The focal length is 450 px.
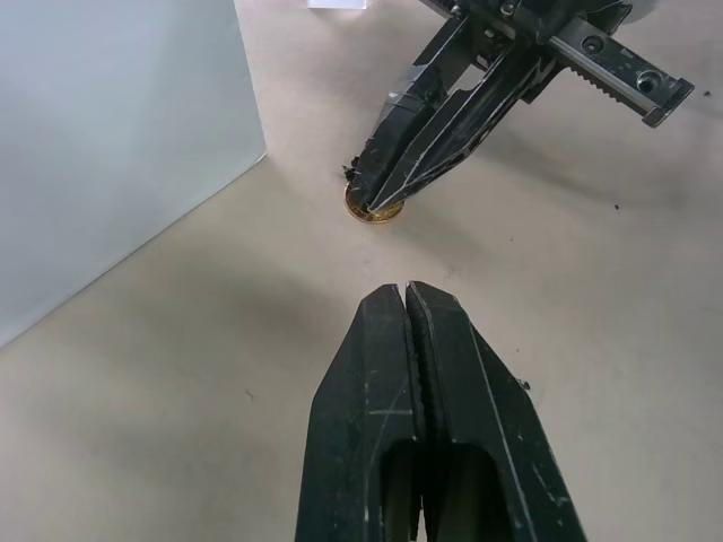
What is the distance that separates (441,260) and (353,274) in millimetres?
31

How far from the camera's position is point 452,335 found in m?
0.073

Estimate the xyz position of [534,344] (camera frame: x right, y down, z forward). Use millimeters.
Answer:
(55, 23, 140)

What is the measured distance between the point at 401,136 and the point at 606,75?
63 mm

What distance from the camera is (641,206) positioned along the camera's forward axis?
0.165 m

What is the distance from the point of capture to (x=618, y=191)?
168mm

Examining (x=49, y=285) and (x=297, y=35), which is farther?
(x=297, y=35)

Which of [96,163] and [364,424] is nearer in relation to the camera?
[364,424]

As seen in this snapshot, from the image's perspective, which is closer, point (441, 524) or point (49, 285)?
point (441, 524)

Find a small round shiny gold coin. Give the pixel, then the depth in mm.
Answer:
(376, 215), 160 mm

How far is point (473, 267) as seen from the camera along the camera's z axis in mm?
153

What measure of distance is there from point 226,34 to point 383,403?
108 mm

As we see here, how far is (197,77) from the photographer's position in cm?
12.1

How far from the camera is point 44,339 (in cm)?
13.8

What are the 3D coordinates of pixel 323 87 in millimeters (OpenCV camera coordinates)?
(-16, -79, 192)

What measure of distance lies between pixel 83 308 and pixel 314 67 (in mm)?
135

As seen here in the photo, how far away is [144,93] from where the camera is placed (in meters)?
0.113

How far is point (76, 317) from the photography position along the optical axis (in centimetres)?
14.2
